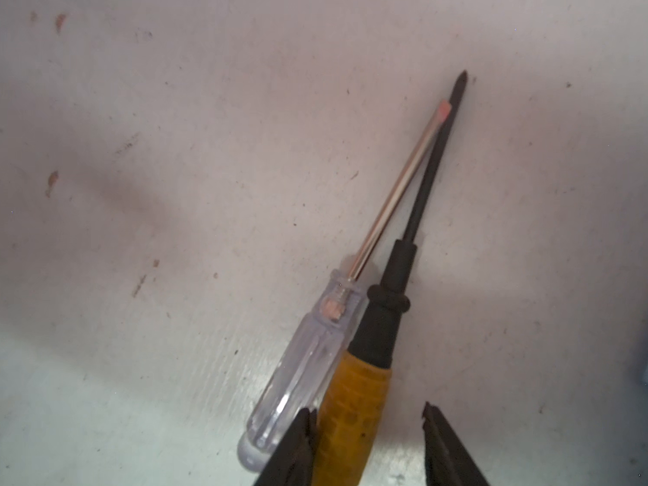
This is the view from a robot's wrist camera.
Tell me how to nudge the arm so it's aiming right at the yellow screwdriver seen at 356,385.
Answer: left: 0.2 cm / up: 0.9 cm
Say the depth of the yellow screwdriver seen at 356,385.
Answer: 9.6 cm
